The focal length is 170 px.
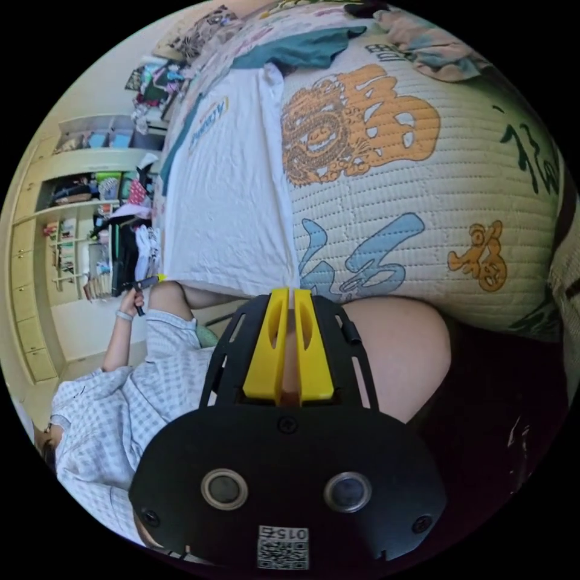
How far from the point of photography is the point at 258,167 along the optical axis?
0.607 feet

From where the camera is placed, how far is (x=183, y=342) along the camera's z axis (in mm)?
398

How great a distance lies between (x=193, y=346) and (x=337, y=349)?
17.96 inches

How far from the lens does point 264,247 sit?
0.210 meters

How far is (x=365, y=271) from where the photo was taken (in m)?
0.140

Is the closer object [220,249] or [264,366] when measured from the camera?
[264,366]

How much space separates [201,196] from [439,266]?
0.397 metres

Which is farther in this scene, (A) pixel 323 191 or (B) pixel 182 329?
(B) pixel 182 329

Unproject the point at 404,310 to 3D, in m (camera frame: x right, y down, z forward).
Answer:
(0.092, 0.012, 0.122)

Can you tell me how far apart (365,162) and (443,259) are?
10.2cm

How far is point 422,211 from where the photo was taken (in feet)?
0.314

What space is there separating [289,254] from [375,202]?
4.07 inches

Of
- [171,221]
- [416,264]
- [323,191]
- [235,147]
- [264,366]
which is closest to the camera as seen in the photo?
[264,366]

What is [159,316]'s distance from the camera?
0.441 m

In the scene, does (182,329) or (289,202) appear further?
(182,329)

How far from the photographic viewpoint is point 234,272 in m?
0.269

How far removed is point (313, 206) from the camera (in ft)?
0.498

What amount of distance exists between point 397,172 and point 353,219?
5.6 centimetres

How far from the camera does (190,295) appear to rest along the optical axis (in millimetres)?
562

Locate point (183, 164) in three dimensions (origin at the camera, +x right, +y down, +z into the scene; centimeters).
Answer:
(-31.9, -38.2, 34.6)

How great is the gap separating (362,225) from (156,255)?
0.808m

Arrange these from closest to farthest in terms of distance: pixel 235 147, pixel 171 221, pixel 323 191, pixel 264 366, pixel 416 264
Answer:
1. pixel 264 366
2. pixel 416 264
3. pixel 323 191
4. pixel 235 147
5. pixel 171 221

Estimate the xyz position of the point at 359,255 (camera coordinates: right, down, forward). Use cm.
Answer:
(5.7, -3.4, 13.7)
